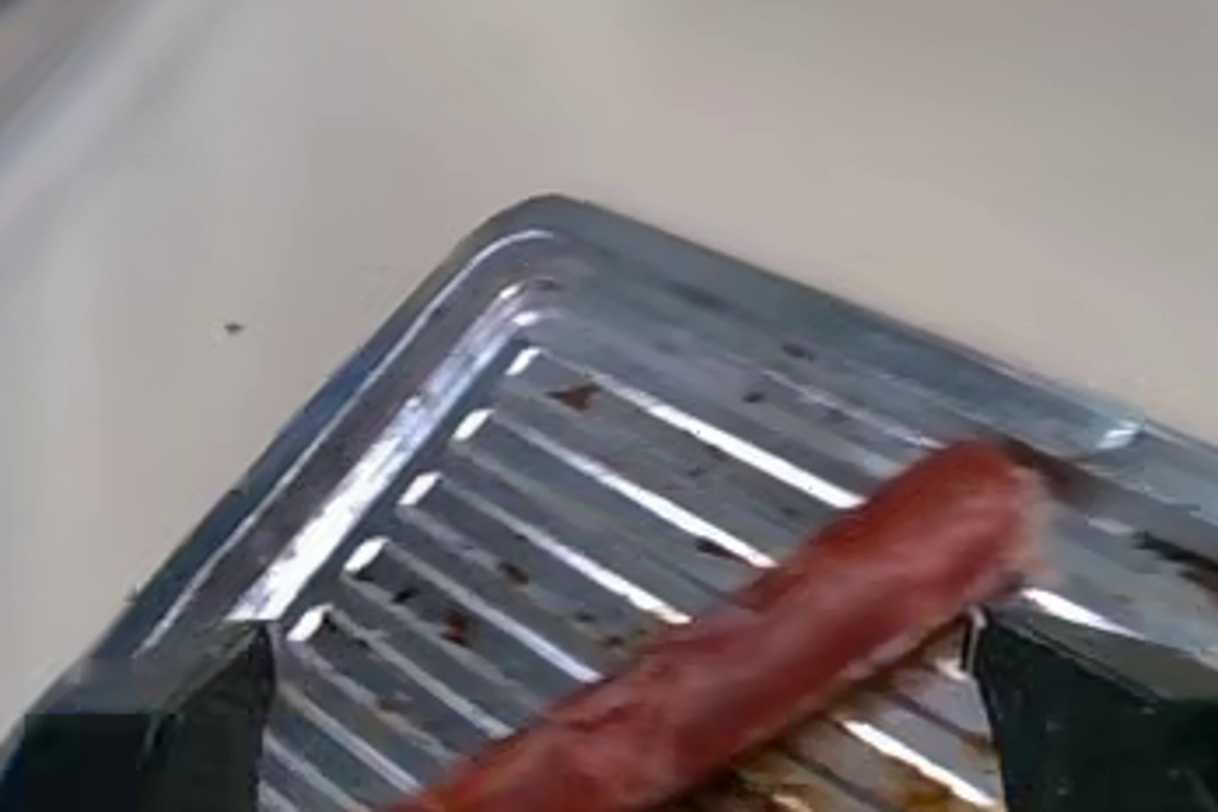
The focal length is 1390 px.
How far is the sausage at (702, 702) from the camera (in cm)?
16.1
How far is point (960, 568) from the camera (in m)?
0.154
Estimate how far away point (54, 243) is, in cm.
26.4
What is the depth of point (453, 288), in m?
0.206
